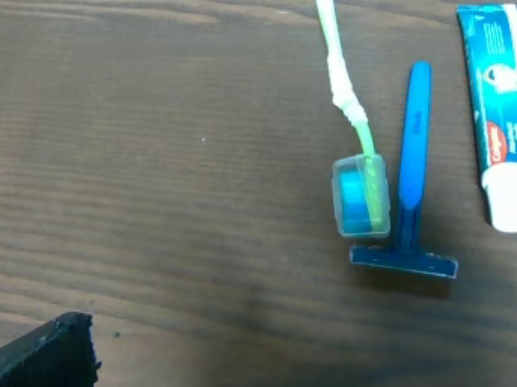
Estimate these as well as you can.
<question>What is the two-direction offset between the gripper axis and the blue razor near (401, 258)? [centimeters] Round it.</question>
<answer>It's 3 cm right and 5 cm down in the gripper's frame.</answer>
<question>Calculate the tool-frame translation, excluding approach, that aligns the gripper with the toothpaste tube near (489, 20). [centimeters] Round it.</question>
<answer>You'd move 9 cm right and 3 cm up.</answer>
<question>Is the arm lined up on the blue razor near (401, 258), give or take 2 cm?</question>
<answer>No</answer>
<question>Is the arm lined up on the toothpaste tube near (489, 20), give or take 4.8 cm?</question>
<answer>No</answer>
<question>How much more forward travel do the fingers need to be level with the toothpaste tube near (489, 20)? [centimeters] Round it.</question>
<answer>About 19 cm.</answer>
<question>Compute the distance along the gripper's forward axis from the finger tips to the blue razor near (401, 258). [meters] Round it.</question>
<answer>I'd say 0.09 m.</answer>
